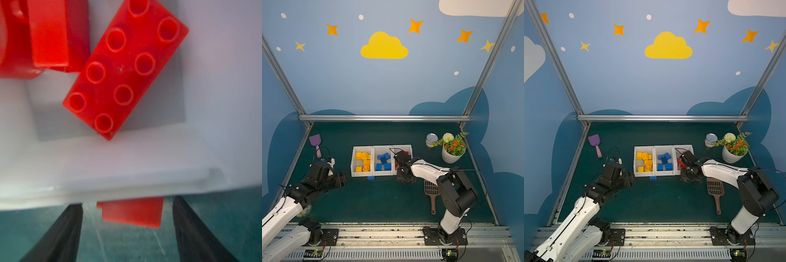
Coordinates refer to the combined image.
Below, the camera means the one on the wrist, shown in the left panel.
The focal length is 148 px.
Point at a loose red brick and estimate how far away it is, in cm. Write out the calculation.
Pixel: (132, 212)
Opposite edges: (102, 216), (162, 212)
Span in pixels = √((162 - 102)² + (216 - 212)²) = 60 px
Real span ≈ 4.0 cm
Distance = focal length · real span / span in pixels = 148 · 4.0 / 60 = 9.9 cm
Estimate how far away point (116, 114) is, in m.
0.075
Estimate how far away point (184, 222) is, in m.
0.077
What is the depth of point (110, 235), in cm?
11.9
